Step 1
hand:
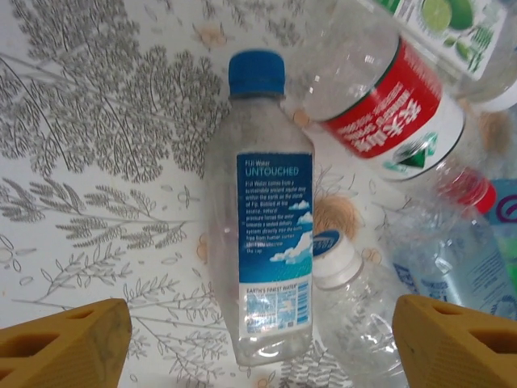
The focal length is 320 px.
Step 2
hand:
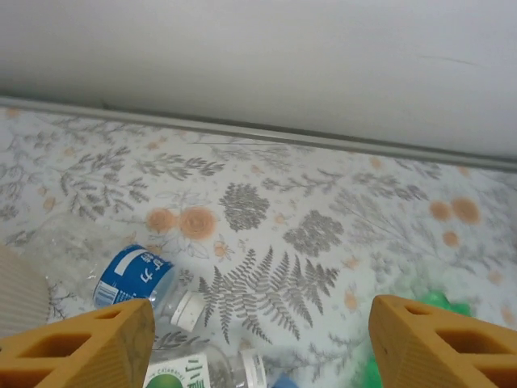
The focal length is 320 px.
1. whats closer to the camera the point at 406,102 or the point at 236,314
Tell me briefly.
The point at 236,314.
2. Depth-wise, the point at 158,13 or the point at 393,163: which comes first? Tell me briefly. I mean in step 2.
The point at 158,13.
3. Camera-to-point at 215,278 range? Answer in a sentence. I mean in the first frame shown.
That's 17 centimeters.
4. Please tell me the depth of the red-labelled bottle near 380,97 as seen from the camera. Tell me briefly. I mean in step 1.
Around 15 centimeters.
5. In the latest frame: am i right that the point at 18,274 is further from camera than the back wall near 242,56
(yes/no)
No.
